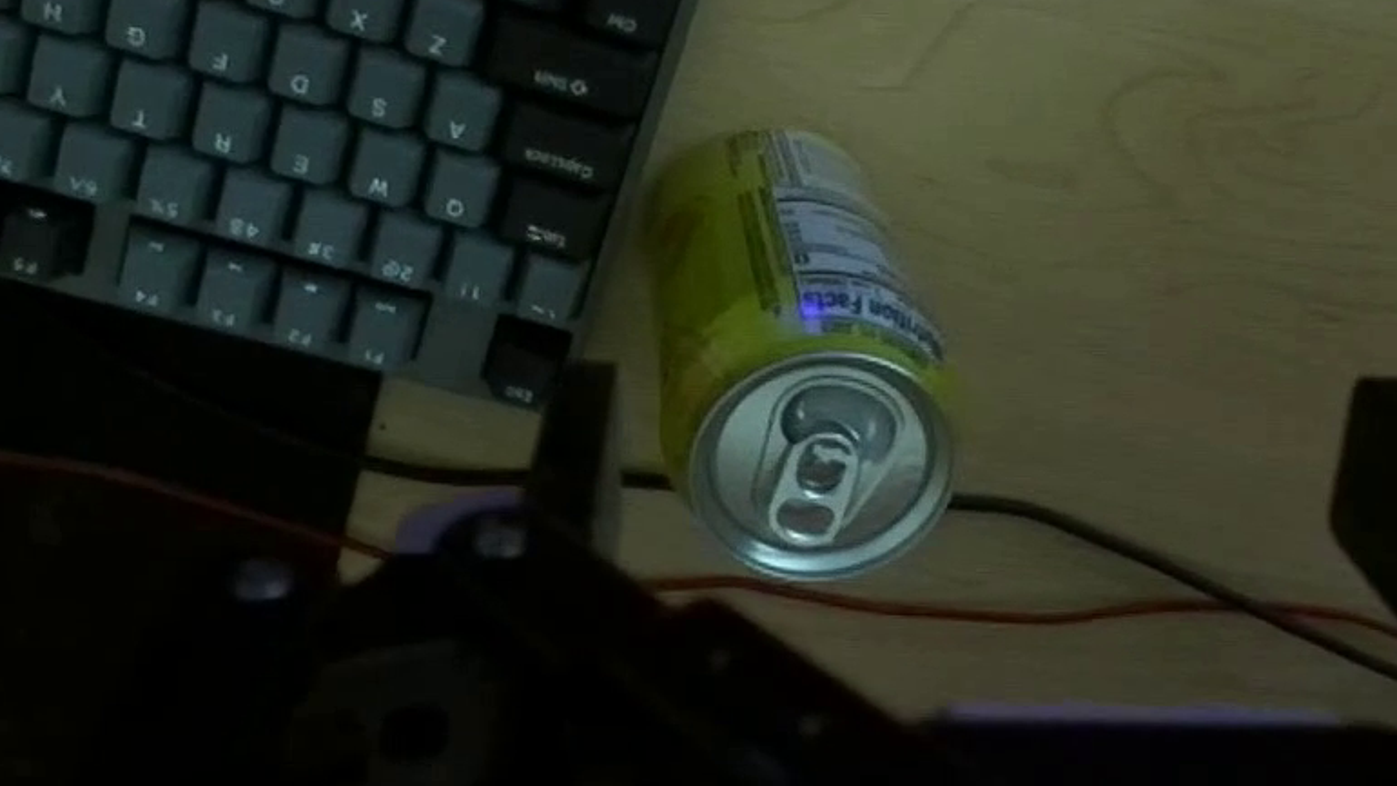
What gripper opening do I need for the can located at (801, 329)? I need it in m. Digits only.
0.062
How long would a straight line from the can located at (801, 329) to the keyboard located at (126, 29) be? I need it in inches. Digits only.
7.2
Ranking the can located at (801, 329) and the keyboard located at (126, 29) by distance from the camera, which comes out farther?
keyboard
